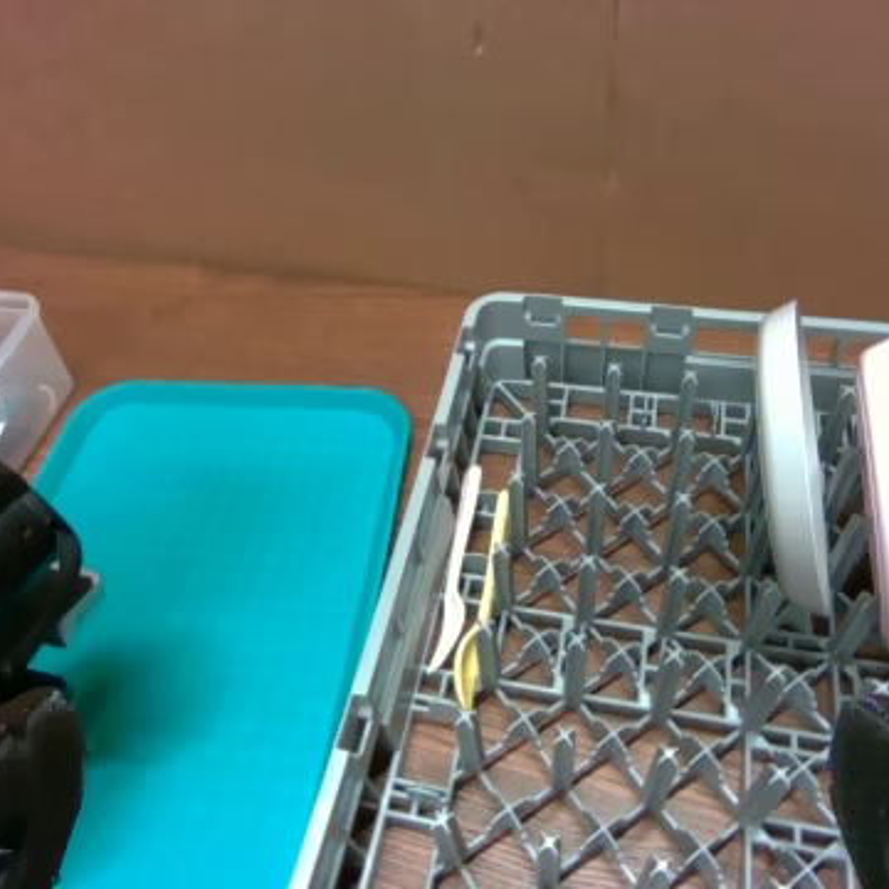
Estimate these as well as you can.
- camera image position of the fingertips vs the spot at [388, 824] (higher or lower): Higher.
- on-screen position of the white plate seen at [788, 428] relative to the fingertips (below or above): Above.
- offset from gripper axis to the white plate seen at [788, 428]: 6 inches right and 3 inches down.
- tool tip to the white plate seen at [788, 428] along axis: 11 inches.
